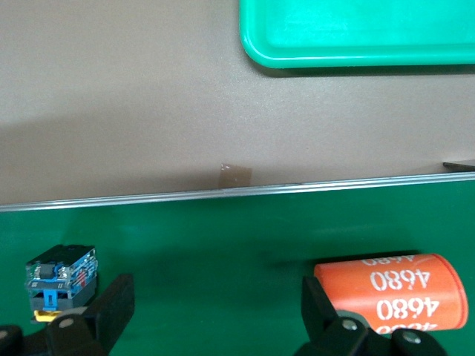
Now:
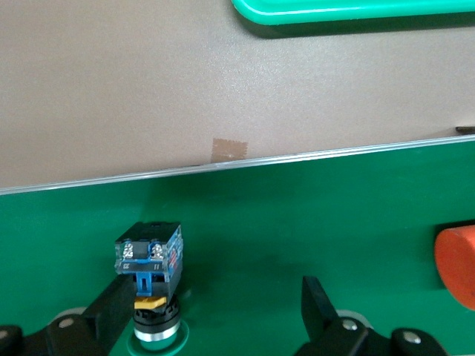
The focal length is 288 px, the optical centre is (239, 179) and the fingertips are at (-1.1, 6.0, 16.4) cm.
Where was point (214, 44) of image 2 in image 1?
[226, 80]
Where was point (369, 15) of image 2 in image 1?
[364, 64]
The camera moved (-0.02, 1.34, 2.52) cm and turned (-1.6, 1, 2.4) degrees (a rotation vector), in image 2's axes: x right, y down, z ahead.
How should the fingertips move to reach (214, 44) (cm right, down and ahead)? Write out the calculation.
Match in image 1: (226, 80)
Lens distortion: small
With the camera's turn undone = (226, 80) rotated by (1.6, -1, -2.4) degrees = (216, 72)
Parallax in y = 72 - 44 = 28 px
Pixels from centre = 72 - 179 = -107 px
Depth = (focal length · move down - pixels from centre · move ahead) / parallax = (288 · 1.34 - (-107) · 2.52) / 28 = (385.92 - (-269.64)) / 28 = 655.56 / 28 = 23.4 cm
Right of the camera = (x - centre x) · depth / focal length = (214 - 239) · 23.4 / 288 = -2.0 cm
Down from the camera = (y - centre y) · depth / focal length = (44 - 179) · 23.4 / 288 = -11.0 cm
Offset = (right, down, depth) - fingertips = (-2.0, -11.0, 23.4) - (-1.1, 6.0, 16.4) = (-0.9, -17.0, 7.0) cm
Would the fingertips close on that exact spot? no
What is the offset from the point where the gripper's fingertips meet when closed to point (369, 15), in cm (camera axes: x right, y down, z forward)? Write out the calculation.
Match in image 1: (364, 64)
Lens distortion: small
With the camera's turn undone = (364, 64) rotated by (1.6, -1, -2.4) degrees = (354, 50)
Parallax in y = 50 - 15 = 35 px
Pixels from centre = 50 - 179 = -129 px
Depth = (focal length · move down - pixels from centre · move ahead) / parallax = (288 · 1.34 - (-129) · 2.52) / 35 = (385.92 - (-325.08)) / 35 = 711 / 35 = 20.3 cm
Right of the camera ≈ 9.3 cm
Down from the camera ≈ -11.7 cm
Offset = (right, down, depth) - fingertips = (9.3, -11.7, 20.3) - (-1.1, 6.0, 16.4) = (10.4, -17.7, 3.9) cm
Would the fingertips close on that exact spot? no
